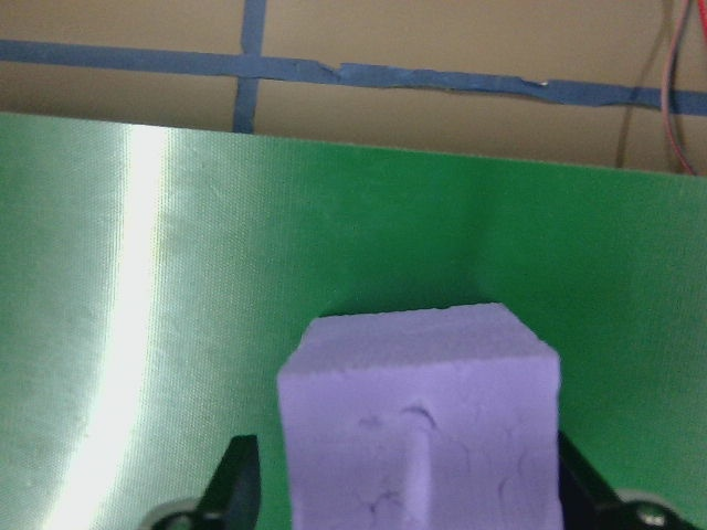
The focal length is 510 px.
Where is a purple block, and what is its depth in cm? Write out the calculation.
Location: (420, 431)
Opposite edges: (281, 423), (558, 416)
Apparent size = sqrt((558 - 281)^2 + (423 - 416)^2) = 277 px
Physical size ≈ 6.6 cm
Distance from the camera = focal length * physical size / apparent size = 510 * 6.6 / 277 = 12.2 cm
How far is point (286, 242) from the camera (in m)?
0.168
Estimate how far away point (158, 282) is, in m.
0.174
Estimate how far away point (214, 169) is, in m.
0.167
